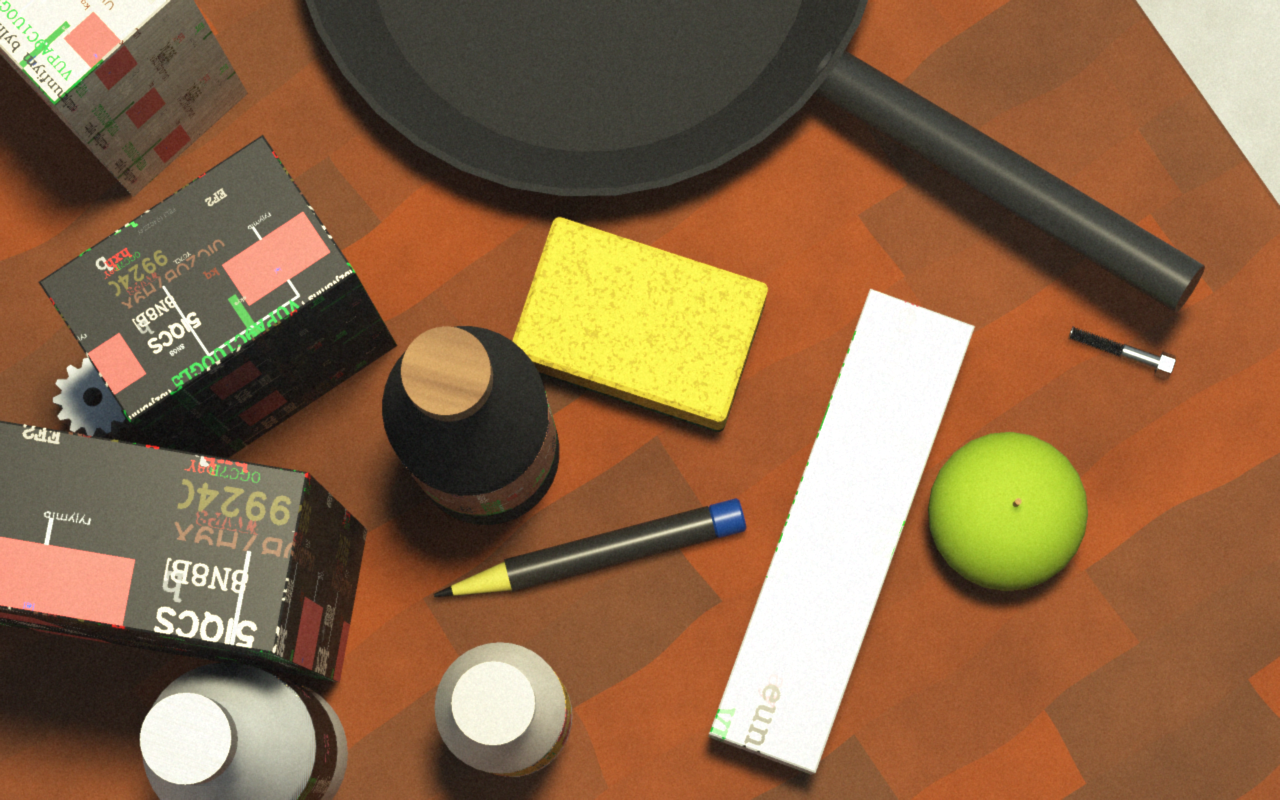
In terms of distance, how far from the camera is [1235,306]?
1292mm

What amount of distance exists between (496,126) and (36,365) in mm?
212

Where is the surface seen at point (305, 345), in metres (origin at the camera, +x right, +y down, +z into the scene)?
(-0.125, -0.020, 1.182)

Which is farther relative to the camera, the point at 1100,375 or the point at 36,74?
the point at 1100,375

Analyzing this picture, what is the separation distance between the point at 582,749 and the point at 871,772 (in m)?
0.116

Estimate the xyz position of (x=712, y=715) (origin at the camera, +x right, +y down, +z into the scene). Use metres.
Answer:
(0.029, 0.127, 1.272)

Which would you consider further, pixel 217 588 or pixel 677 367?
pixel 677 367

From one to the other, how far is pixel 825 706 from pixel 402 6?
33.9cm

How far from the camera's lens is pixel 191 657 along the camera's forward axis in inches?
50.30

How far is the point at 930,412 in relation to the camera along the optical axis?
49.11 inches

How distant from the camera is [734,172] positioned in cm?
130.2

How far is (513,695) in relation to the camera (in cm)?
113.9

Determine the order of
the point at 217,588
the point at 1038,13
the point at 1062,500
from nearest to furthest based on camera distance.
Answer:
the point at 217,588 < the point at 1062,500 < the point at 1038,13

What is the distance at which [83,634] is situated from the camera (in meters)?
1.218

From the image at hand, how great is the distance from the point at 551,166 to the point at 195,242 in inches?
7.91

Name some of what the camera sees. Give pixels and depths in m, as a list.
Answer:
- box (220,308): 1.121 m

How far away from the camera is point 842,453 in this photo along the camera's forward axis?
4.086 ft

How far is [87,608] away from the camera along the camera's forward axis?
3.507 ft
